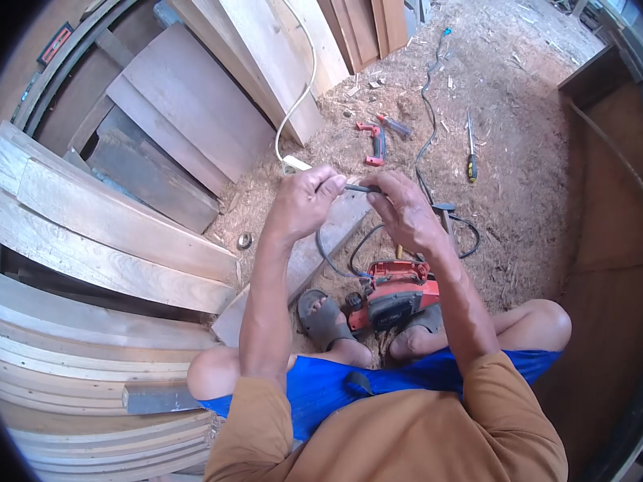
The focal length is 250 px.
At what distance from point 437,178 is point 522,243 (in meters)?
0.371

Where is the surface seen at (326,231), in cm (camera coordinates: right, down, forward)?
(1.2, -2.5, 63.3)

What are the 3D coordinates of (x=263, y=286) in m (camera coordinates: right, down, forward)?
(-0.077, 0.060, 0.321)

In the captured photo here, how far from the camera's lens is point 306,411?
0.383 metres

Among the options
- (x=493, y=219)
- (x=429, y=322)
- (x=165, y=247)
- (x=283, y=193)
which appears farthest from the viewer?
(x=493, y=219)

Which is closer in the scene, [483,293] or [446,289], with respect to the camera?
[446,289]

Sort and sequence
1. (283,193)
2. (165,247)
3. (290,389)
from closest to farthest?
(283,193), (290,389), (165,247)

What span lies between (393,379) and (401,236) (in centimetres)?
29.6

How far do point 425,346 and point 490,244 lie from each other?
1.317ft

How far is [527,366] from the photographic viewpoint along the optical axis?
289mm

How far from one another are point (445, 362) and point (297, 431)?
0.345 meters

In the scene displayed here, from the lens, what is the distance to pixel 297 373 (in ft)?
1.398

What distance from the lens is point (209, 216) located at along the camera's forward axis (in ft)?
2.480

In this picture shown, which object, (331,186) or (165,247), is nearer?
(331,186)

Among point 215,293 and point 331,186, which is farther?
point 215,293

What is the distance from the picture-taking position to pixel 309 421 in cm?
37.7

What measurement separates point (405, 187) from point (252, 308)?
0.887 ft

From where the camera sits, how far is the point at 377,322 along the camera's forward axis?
1.812 feet

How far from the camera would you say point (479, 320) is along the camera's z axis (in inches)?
11.88

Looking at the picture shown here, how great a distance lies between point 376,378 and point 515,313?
31.0cm

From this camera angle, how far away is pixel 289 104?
62.0cm

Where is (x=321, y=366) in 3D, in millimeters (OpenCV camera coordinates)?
(-2, 250, 450)

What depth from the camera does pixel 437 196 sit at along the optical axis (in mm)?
694
